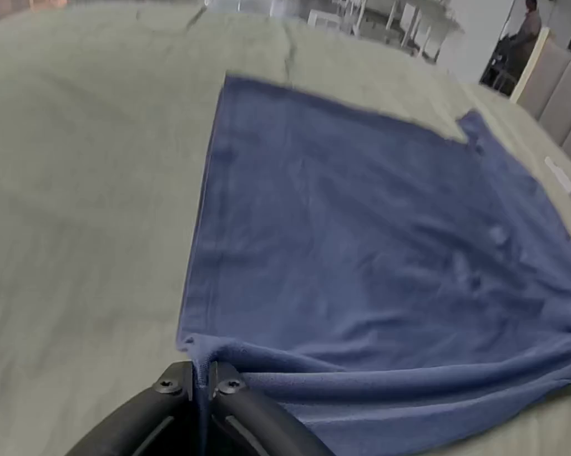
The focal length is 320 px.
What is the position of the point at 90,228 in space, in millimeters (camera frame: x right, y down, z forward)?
(-146, 0, 207)

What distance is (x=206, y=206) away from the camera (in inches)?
9.98

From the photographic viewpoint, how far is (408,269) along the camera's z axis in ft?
0.899

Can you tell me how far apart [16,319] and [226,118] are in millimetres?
299

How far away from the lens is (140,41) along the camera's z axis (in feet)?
1.593

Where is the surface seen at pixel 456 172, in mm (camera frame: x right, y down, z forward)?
(257, -78, 430)

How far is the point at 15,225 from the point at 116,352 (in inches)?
5.44

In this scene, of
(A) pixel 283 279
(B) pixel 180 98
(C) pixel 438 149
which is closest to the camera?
(A) pixel 283 279

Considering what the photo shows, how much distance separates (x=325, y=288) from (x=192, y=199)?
129 millimetres

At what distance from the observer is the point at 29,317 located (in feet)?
0.491

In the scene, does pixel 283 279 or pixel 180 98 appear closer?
pixel 283 279

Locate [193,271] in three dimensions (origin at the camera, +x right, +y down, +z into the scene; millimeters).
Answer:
(-63, 31, 212)

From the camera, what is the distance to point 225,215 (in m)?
0.253

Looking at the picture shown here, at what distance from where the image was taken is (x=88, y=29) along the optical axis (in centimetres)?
50.9

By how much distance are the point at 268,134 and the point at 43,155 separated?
24.2 centimetres

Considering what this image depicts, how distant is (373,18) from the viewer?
4.254 metres

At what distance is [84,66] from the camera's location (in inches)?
14.96

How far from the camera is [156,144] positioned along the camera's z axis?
0.290 m

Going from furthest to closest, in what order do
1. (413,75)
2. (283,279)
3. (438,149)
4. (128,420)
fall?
(413,75) → (438,149) → (283,279) → (128,420)

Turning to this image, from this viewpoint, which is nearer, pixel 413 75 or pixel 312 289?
pixel 312 289

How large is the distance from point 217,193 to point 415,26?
14.868 ft

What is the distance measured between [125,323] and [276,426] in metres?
0.143
